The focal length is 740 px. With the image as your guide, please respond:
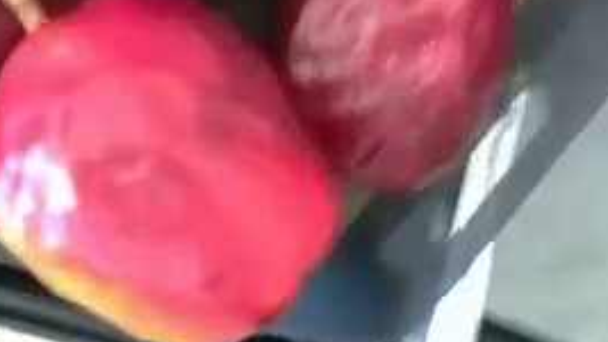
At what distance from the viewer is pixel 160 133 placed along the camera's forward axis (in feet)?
0.527

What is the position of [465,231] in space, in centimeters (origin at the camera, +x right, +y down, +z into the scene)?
(5.6, 2.1, 25.1)

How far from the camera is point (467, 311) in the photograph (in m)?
0.263

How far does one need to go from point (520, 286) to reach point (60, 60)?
1.015 ft

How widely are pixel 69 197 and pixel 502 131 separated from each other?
0.140 m

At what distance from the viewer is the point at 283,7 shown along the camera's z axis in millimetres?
213

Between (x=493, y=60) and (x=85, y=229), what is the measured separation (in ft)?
0.403

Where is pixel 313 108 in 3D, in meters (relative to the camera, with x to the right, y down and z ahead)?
(0.003, -0.017, 0.208)

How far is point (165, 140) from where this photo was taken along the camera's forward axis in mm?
161

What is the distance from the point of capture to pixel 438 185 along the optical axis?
0.246 m

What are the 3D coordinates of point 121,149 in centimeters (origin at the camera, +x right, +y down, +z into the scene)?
(-3.7, -0.4, 15.9)

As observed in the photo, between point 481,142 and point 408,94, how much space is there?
0.046m

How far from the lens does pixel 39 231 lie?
0.163 metres

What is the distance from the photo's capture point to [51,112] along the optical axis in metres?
0.162

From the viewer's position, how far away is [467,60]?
8.15 inches

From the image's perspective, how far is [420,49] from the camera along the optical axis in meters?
0.203
